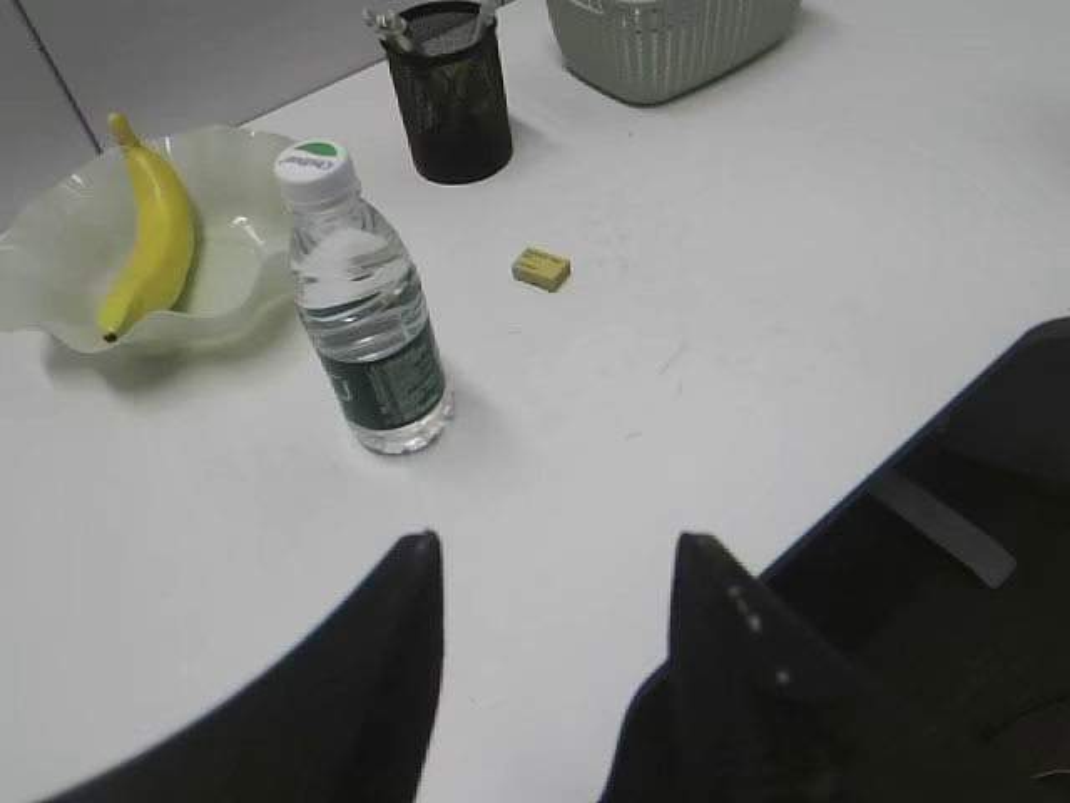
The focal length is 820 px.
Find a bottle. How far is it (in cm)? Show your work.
Pixel: (368, 310)
Endpoints: (300, 313), (420, 280)
Span in pixels = sqrt((420 - 300)^2 + (313 - 280)^2) = 124 px
Real span: about 5.6 cm
Depth = focal length * real span / span in pixels = 820 * 5.6 / 124 = 37.0 cm
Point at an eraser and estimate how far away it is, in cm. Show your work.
Pixel: (540, 266)
Endpoints: (515, 260), (567, 278)
Span in pixels = sqrt((567 - 515)^2 + (278 - 260)^2) = 55 px
Real span: about 3.6 cm
Depth = focal length * real span / span in pixels = 820 * 3.6 / 55 = 53.7 cm
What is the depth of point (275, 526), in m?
0.423
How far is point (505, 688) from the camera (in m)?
0.356
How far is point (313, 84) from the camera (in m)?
0.724
